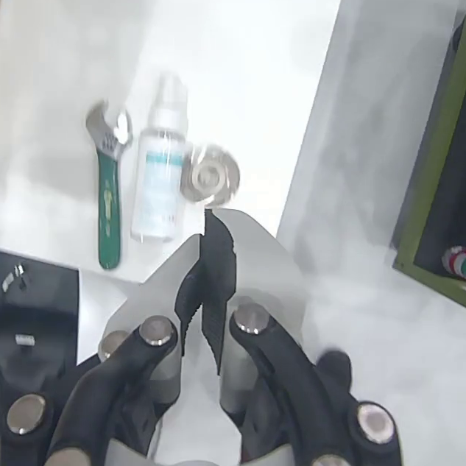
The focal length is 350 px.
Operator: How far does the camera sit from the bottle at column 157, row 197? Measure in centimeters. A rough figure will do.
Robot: Estimated at 30 centimeters.
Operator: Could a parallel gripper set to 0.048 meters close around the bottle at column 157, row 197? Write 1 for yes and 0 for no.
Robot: 1
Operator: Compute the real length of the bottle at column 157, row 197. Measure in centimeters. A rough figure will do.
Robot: Around 15 centimeters, longest side.
